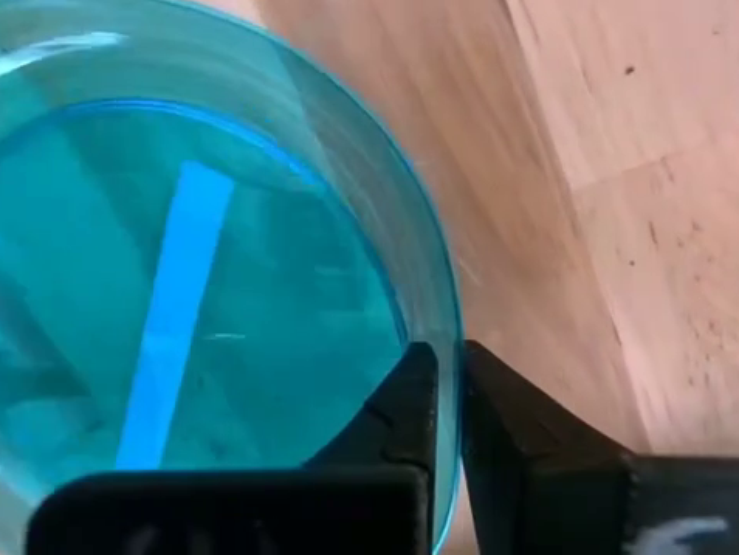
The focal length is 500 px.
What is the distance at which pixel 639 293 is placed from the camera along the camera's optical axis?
10.9 centimetres

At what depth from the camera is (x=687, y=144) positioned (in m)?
0.10

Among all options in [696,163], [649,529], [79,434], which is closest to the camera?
[649,529]

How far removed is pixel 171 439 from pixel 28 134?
0.269ft

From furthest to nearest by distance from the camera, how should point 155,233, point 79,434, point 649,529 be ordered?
1. point 79,434
2. point 155,233
3. point 649,529

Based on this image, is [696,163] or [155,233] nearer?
[696,163]

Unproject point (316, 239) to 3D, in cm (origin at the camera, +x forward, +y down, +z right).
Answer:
(11.6, -0.9, -1.2)

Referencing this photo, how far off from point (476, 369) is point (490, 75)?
5.7 centimetres

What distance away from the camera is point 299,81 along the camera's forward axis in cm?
10.5

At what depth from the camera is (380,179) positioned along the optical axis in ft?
0.36

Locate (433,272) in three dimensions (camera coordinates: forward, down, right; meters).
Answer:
(0.115, -0.001, 0.015)

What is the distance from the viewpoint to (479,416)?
0.08 m

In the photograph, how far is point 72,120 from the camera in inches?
4.53

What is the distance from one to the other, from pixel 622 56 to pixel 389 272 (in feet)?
0.21

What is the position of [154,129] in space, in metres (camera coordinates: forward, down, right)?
(0.113, -0.033, -0.047)

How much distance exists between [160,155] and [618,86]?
0.321 feet

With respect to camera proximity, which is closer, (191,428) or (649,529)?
(649,529)

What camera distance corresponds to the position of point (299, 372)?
12.7 cm

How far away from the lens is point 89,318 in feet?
0.43

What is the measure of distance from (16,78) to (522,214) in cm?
11.4

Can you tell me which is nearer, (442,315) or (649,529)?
(649,529)

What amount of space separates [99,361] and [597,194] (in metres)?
0.13

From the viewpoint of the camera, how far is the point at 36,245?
0.12 m
